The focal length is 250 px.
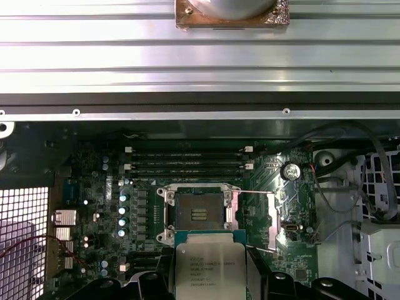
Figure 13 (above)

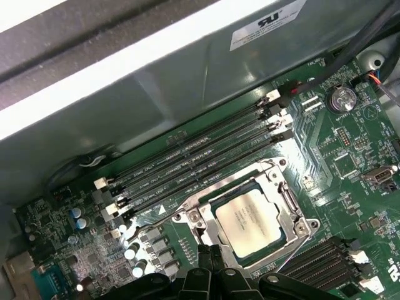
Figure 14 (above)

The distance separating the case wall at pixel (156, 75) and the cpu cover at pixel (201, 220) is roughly one hundred twenty-nine millimetres.
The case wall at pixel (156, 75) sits ninety-two millimetres from the camera.
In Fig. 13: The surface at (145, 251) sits two hundred ninety-four millimetres from the camera.
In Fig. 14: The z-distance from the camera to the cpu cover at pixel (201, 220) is one hundred ninety-one millimetres.
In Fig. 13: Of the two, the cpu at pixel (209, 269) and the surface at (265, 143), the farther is the surface at (265, 143).
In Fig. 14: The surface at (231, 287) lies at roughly ninety-five millimetres from the camera.
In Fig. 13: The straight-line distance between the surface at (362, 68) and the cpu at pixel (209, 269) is three hundred fifty millimetres.
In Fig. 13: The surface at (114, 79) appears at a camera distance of three hundred thirty-nine millimetres.
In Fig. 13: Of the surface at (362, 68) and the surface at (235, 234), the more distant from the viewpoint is the surface at (362, 68).
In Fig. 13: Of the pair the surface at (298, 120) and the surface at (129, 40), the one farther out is the surface at (129, 40).
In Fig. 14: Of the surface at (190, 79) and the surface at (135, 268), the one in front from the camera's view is the surface at (190, 79).
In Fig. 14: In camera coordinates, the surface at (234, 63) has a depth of one hundred nineteen millimetres.
